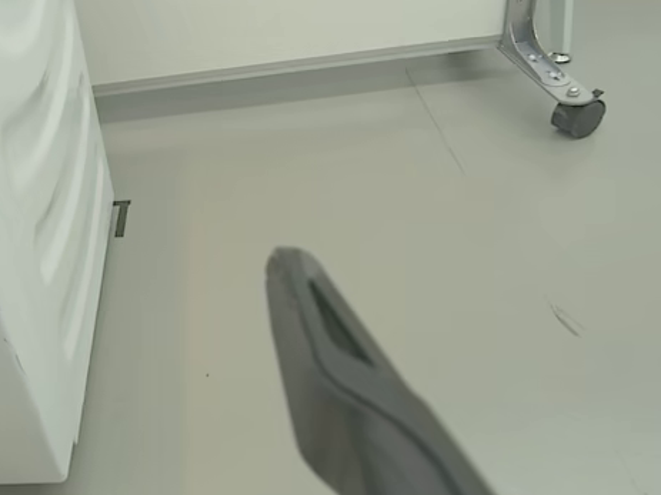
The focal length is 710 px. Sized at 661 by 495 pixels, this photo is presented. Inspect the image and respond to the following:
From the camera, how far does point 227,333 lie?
746mm

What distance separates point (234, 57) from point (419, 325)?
507 mm

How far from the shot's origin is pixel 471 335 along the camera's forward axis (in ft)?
2.487

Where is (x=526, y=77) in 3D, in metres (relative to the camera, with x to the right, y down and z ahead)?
(0.287, -0.260, 1.175)

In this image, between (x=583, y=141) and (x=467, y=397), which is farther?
(x=583, y=141)

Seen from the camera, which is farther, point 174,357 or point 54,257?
point 174,357

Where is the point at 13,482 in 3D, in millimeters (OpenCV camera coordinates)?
(-260, 201, 567)

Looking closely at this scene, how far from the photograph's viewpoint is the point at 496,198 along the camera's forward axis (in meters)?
0.936

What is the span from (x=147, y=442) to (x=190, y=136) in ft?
1.766

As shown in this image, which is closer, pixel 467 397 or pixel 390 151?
pixel 467 397

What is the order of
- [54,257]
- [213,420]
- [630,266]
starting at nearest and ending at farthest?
[54,257], [213,420], [630,266]

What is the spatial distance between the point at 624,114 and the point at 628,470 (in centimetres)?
57.9

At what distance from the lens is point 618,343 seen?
2.476 feet

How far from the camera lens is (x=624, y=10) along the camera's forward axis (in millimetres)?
1350

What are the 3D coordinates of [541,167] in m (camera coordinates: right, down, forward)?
(0.254, -0.103, 0.984)

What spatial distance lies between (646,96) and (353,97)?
0.391 meters

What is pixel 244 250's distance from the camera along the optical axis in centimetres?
85.0

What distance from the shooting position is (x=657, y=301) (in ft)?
2.622

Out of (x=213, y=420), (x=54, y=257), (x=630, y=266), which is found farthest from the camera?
(x=630, y=266)

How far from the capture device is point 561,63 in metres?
1.196

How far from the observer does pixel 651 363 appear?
73.7cm

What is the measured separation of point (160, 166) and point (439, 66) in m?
0.500

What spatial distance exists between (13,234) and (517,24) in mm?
867
